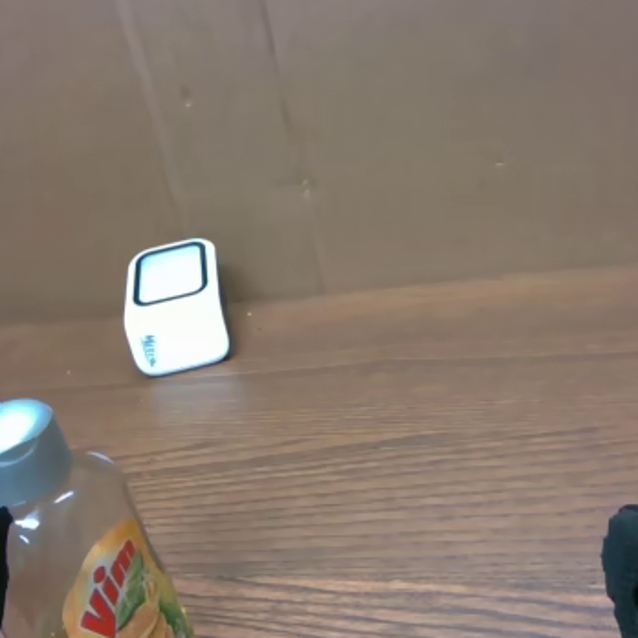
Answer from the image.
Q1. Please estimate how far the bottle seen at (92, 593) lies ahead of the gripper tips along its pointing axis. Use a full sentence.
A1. Along where the gripper points, the separation between its tips and the bottle seen at (92, 593) is 7.6 centimetres.

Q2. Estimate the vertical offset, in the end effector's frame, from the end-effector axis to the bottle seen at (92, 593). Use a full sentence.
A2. The gripper's vertical error to the bottle seen at (92, 593), expressed in its own frame, is 10.4 centimetres down.

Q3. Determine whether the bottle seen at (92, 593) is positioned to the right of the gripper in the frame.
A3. no

